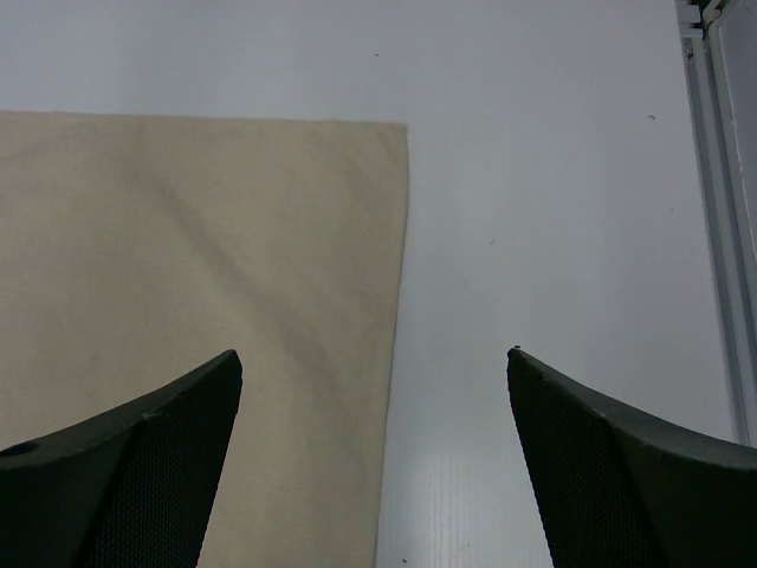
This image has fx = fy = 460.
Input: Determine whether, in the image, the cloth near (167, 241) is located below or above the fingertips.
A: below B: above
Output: B
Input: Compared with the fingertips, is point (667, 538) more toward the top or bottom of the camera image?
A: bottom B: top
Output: A
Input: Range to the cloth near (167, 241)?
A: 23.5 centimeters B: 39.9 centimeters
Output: B
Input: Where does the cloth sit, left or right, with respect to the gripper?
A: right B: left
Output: B
